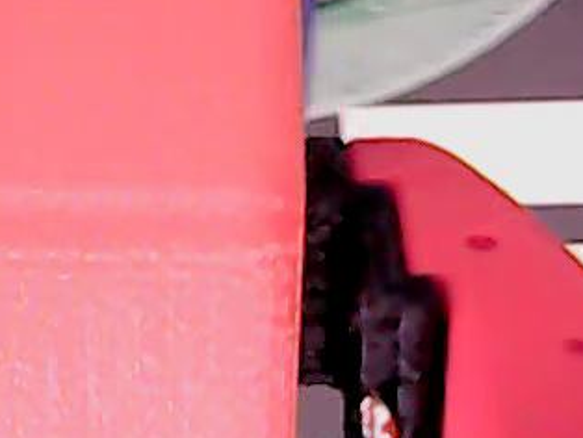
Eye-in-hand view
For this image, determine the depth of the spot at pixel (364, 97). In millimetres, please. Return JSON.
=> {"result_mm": 102}
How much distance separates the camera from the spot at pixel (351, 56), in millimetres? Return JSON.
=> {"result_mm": 101}
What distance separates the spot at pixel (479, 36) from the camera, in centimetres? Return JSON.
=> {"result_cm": 10.0}
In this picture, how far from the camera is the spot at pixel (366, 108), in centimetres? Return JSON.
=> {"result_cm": 10.3}
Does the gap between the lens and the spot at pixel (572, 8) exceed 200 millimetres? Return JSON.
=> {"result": false}
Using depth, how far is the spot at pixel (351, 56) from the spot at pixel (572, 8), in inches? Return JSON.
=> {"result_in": 0.7}
